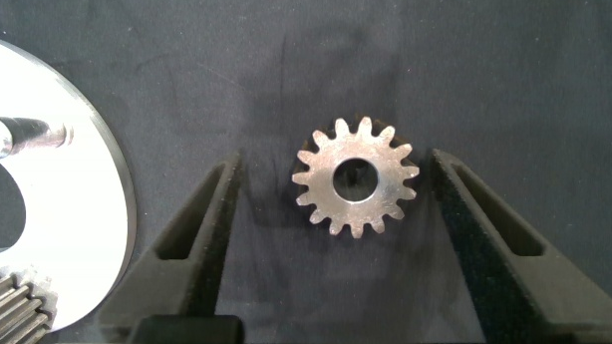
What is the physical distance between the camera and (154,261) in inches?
2.96

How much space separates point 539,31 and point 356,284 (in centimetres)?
12.2

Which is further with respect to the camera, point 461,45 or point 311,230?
point 311,230

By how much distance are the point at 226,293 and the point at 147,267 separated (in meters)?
0.084

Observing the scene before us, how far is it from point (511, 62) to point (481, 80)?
0.039 feet

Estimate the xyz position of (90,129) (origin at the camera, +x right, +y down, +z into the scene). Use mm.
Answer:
(-85, -17, 126)

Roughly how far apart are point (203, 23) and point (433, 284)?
0.144 meters

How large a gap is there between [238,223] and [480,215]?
0.094 metres

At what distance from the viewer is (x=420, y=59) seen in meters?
0.120

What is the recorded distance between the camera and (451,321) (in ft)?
0.485

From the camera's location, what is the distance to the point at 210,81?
12.6 cm

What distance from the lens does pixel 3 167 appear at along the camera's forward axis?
0.454 ft

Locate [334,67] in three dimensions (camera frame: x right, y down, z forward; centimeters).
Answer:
(1.1, -3.9, 12.2)

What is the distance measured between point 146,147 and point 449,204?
118 millimetres

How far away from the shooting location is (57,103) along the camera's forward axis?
12.4 centimetres

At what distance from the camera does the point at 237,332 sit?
2.36 inches

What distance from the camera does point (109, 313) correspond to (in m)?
0.064

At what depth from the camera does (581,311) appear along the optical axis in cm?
6.3

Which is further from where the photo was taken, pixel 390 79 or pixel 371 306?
pixel 371 306

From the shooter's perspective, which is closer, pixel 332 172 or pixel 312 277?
pixel 332 172

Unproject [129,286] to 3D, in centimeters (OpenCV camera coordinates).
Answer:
(-3.8, 2.5, 6.9)
